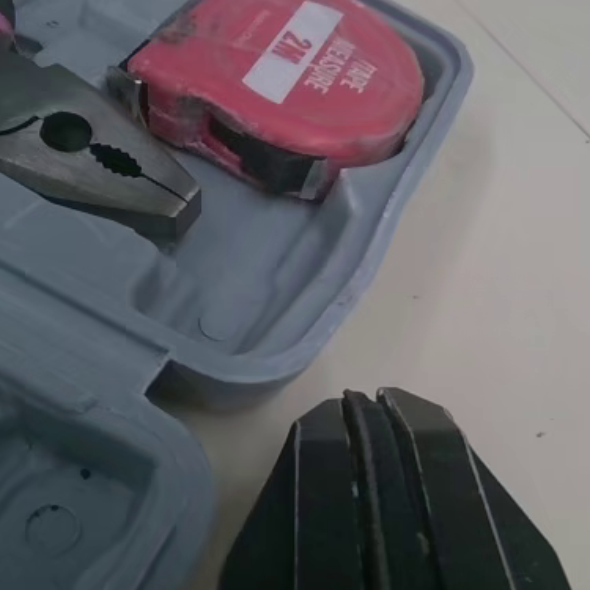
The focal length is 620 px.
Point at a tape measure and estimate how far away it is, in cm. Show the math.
Pixel: (282, 68)
Opposite edges: (166, 25), (401, 138)
Span in the image = √((401 − 166)² + (138 − 25)²) = 261 px
Real span ≈ 5.6 cm
Distance = focal length × real span ÷ span in the image = 620 × 5.6 ÷ 261 = 13.3 cm
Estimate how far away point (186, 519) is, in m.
0.083
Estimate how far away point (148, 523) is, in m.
0.082
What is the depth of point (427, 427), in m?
0.075
